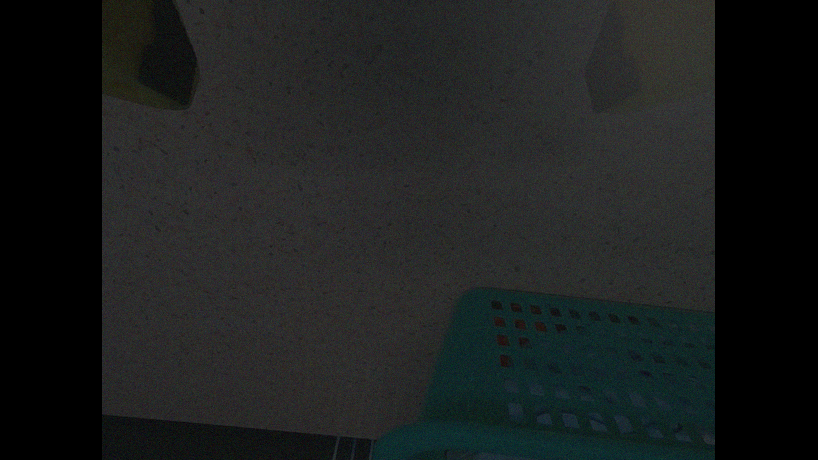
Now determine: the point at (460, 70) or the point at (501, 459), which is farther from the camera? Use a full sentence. Measured from the camera, the farther of the point at (460, 70) and the point at (501, 459) is the point at (501, 459).
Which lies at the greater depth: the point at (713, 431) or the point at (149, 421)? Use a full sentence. Given the point at (713, 431) and the point at (149, 421), the farther one from the lens is the point at (149, 421).
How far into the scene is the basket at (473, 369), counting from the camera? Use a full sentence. The distance from the camera to the basket at (473, 369) is 6.9 inches.
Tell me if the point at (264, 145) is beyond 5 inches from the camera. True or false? true
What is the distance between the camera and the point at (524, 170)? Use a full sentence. The camera depth at the point at (524, 170) is 7.4 inches.
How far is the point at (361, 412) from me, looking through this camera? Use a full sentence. The distance from the camera to the point at (361, 412) is 14.0 inches.
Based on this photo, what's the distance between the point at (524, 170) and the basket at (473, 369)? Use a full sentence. The real-world distance between the point at (524, 170) and the basket at (473, 369) is approximately 3.7 inches.
